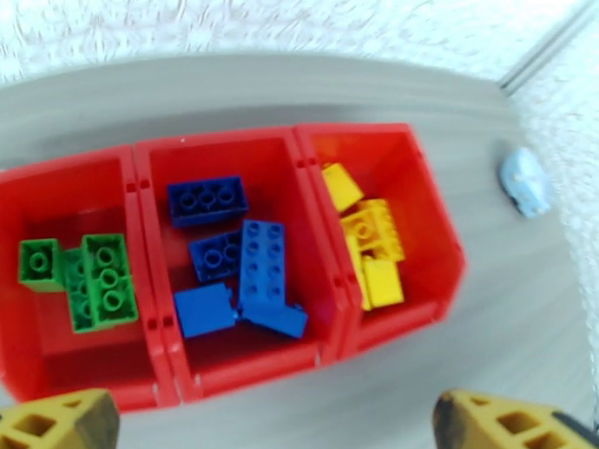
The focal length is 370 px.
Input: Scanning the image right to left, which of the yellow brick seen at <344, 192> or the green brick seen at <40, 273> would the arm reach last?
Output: the green brick
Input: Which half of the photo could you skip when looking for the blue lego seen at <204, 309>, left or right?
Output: right
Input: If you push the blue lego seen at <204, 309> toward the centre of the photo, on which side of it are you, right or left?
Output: left
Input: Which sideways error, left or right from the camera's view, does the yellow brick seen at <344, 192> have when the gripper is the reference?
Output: right
